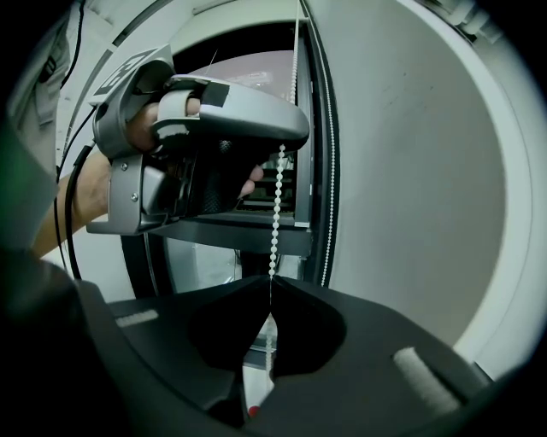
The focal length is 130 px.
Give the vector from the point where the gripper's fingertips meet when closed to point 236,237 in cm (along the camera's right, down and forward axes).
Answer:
(-8.8, 0.1, 20.1)

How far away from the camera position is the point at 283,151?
113 mm

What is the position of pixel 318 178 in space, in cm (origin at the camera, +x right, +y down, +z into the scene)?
(9.8, -8.3, 27.7)

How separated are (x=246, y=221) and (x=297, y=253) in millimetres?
140

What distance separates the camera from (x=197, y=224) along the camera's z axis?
0.316 m

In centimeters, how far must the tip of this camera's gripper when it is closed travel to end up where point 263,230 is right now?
19.2

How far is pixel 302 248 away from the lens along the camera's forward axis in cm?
29.3

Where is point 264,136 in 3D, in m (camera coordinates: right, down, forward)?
(-0.008, -0.064, 0.094)

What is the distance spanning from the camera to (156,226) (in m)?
0.099

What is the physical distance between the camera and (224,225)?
0.307 meters

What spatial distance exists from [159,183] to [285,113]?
0.111 metres

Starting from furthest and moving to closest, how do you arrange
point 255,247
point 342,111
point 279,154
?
point 255,247, point 342,111, point 279,154

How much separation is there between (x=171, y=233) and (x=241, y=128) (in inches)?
15.88

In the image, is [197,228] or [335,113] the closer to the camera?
[335,113]

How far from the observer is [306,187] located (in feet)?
0.898

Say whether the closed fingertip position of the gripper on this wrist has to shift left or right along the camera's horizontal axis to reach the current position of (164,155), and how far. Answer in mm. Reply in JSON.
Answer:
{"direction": "left", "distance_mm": 100}

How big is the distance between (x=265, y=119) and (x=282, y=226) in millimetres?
233

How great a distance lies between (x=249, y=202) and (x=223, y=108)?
0.580 meters

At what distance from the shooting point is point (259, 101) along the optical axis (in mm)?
79

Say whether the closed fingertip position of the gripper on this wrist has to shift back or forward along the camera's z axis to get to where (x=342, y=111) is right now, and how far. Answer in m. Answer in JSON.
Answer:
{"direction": "forward", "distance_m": 0.087}

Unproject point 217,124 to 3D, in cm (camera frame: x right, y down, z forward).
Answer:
(-4.1, -6.5, 7.6)

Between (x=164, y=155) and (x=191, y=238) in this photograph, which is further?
(x=191, y=238)

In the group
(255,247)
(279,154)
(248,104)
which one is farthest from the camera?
(255,247)

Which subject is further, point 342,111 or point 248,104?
point 342,111

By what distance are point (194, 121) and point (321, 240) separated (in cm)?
25.2

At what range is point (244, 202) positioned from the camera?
0.647m

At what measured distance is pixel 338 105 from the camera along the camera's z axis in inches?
8.24
